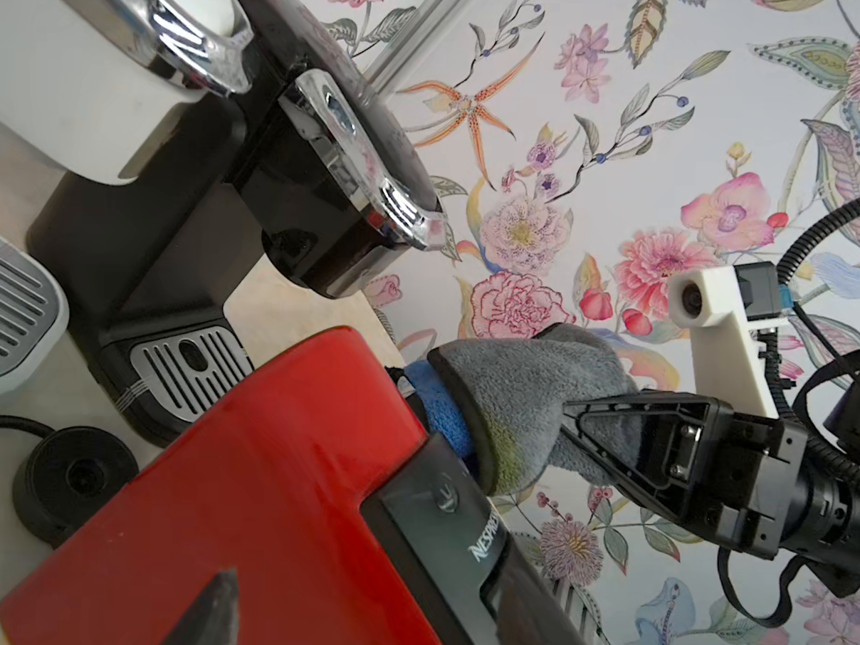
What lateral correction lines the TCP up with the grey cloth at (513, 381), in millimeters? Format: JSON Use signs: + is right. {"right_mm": 77}
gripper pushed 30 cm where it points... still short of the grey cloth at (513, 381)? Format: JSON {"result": false}
